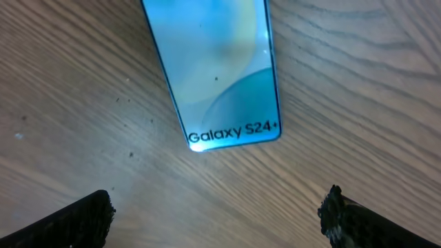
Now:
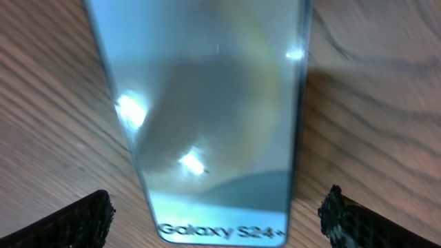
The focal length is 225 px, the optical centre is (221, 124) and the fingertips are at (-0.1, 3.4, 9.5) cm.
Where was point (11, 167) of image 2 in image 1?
[78, 107]
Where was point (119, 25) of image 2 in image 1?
out of view
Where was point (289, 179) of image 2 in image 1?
[273, 73]
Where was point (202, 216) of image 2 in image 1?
[218, 121]
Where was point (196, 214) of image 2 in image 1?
[213, 120]
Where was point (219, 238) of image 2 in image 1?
[232, 138]
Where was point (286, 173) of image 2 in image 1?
[270, 70]
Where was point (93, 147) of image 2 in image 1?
[136, 81]
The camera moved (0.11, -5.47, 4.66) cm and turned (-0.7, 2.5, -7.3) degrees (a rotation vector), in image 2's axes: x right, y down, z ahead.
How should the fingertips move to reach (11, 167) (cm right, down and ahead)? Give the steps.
Same point in image 1: (78, 107)
Lens distortion: small
With the camera's turn undone = (78, 107) rotated by (0.7, -2.5, 7.3) degrees = (67, 84)
Shift in y = 84 − 167 = -83 px
Pixels from centre = 84 − 124 = -40 px
Depth = (focal length × move down − pixels from centre × move ahead) / shift = (225 × (-5.47) − (-40) × 4.66) / (-83) = (-1230.75 − (-186.4)) / (-83) = -1044.35 / (-83) = 12.6 cm
Right of the camera = (x − centre x) × depth / focal length = (11 − 221) × 12.6 / 225 = -11.8 cm
Down from the camera = (y − centre y) × depth / focal length = (167 − 124) × 12.6 / 225 = 2.4 cm
From the fingertips = (right, down, depth) − fingertips = (-11.8, 2.4, 12.6) − (-0.1, 3.4, 9.5) = (-11.7, -1.0, 3.1) cm
If I closed now, would that point be between the fingertips? no
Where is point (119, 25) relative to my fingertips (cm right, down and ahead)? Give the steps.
Same point in image 1: out of view, so can't triangulate
Estimated depth ≈ 7.8 cm
Right of the camera = (x − centre x) × depth / focal length = (119 − 221) × 7.8 / 225 = -3.5 cm
Down from the camera = (y − centre y) × depth / focal length = (25 − 124) × 7.8 / 225 = -3.4 cm
From the fingertips = (right, down, depth) − fingertips = (-3.5, -3.4, 7.8) − (-0.1, 3.4, 9.5) = (-3.4, -6.8, -1.7) cm
If I closed now, would that point be between the fingertips? no
